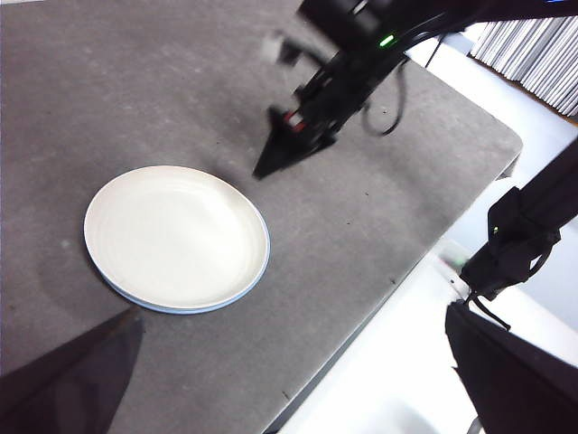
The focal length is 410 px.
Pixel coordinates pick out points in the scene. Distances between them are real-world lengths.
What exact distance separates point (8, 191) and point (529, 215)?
61.2 centimetres

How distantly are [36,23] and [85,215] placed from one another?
0.420 metres

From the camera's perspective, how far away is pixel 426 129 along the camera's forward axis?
0.843m

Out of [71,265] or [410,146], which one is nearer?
[71,265]

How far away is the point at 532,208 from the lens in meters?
0.491

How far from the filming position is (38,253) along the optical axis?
435mm

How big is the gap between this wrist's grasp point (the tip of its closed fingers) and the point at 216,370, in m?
0.327

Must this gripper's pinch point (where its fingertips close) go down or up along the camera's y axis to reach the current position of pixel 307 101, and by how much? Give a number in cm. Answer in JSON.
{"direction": "up", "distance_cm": 16.1}

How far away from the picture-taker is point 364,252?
577mm

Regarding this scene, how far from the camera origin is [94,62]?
2.168ft

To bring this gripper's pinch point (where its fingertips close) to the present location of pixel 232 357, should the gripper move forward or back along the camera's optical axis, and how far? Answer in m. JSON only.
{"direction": "forward", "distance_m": 0.304}

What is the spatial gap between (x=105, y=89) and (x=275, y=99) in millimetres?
282

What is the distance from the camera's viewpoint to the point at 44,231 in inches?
17.90

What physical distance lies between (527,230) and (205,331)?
393mm

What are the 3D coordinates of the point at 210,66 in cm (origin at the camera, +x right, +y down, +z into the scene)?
(-15.6, -27.7, 75.4)

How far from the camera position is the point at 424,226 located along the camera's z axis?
65.2 centimetres

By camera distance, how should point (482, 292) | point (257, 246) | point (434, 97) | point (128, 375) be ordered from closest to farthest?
point (128, 375)
point (257, 246)
point (482, 292)
point (434, 97)

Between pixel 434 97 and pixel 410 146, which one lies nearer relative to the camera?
pixel 410 146

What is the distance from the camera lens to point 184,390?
1.292ft

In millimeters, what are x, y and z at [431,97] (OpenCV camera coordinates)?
(308, -274, 939)

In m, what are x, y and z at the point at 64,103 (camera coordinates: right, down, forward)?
(-0.328, -0.161, 0.584)

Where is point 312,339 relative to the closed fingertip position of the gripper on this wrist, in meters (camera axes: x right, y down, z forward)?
(0.017, 0.109, 0.344)

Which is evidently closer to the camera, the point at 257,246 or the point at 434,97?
the point at 257,246

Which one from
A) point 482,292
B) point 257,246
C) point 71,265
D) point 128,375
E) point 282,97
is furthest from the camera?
point 282,97

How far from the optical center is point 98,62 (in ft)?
2.179

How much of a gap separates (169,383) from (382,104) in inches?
26.67

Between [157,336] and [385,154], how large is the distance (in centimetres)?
50.4
